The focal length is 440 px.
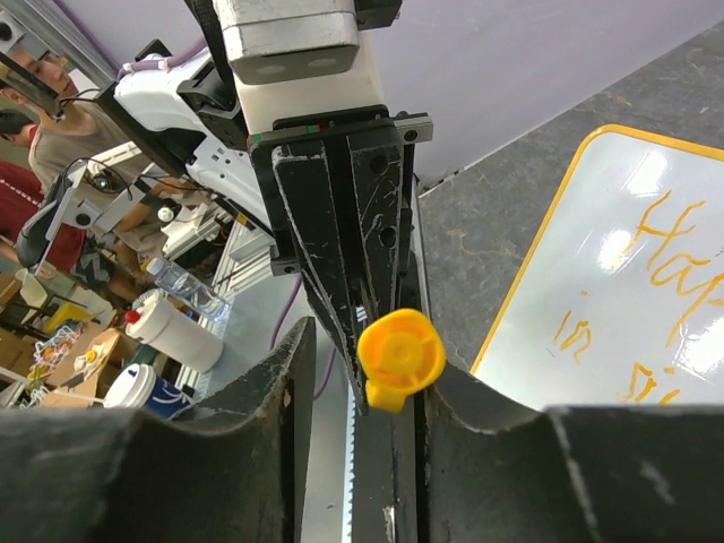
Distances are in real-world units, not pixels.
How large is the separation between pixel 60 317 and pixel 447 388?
474.6cm

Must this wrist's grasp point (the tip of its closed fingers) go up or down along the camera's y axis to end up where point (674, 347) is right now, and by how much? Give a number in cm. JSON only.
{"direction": "down", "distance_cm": 2.6}

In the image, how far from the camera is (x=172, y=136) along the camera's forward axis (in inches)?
19.16

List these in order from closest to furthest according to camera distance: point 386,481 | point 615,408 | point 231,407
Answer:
point 615,408
point 231,407
point 386,481

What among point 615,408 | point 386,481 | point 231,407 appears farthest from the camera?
point 386,481

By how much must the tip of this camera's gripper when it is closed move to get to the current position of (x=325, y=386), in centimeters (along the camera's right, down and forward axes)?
(-4.6, 14.1, 46.9)

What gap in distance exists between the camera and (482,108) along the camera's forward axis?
71.8 cm

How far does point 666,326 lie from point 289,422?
10.56 inches

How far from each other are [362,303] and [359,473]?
34.8 cm

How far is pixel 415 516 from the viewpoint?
0.081 m

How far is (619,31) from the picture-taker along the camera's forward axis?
2.084ft

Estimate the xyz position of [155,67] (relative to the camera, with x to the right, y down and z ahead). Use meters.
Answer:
(-0.187, -0.187, 0.400)

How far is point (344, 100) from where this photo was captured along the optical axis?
181 mm

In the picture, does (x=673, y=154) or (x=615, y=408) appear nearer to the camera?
(x=615, y=408)

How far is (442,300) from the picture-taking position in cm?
57.7

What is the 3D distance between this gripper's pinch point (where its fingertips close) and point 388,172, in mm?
69

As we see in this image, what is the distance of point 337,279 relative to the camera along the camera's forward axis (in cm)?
19.7

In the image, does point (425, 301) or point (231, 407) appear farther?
point (425, 301)

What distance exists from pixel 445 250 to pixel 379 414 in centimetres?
24.9

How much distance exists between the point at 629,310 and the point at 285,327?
58.0 cm

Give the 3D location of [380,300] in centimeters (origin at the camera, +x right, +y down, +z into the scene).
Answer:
(0.9, 1.3, 20.2)

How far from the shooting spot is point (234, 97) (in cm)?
29.3

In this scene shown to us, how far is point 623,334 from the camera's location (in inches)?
11.18

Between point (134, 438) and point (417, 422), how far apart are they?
0.051 m

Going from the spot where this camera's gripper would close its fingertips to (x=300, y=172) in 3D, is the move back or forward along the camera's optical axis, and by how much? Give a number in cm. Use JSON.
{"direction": "forward", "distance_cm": 2.8}

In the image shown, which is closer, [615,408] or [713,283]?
[615,408]

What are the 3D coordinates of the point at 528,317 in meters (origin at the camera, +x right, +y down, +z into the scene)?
(0.141, 0.038, 0.368)
